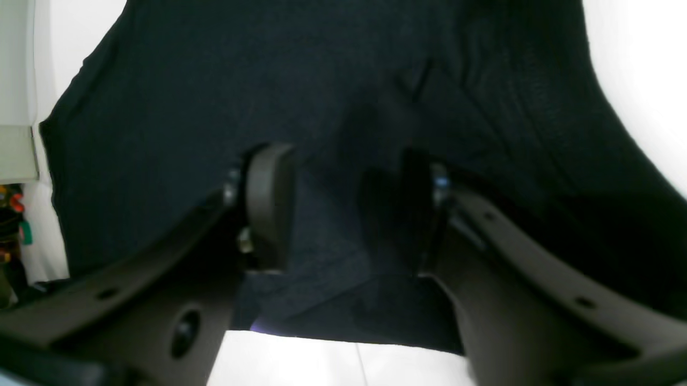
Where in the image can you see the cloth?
[269, 80]

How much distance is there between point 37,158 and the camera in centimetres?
54.1
